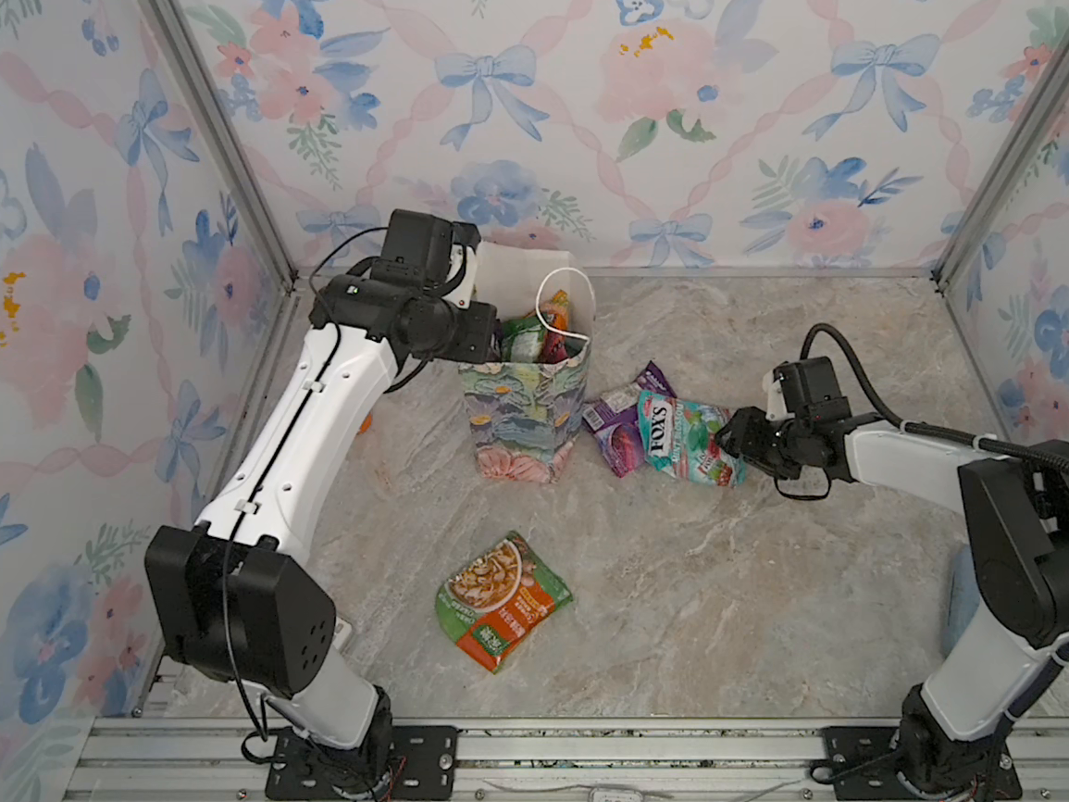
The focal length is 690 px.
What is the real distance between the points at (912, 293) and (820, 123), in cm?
36.3
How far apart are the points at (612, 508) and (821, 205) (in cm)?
62.3
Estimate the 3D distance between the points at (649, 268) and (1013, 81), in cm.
61.4
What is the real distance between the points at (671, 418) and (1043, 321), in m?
0.572
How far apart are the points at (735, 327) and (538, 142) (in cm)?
44.1
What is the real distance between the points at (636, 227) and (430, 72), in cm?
42.4
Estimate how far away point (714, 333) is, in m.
1.153
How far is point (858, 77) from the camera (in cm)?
99.4
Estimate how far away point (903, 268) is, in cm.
127.2
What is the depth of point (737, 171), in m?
1.116
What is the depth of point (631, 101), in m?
1.023
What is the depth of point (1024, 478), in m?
0.545
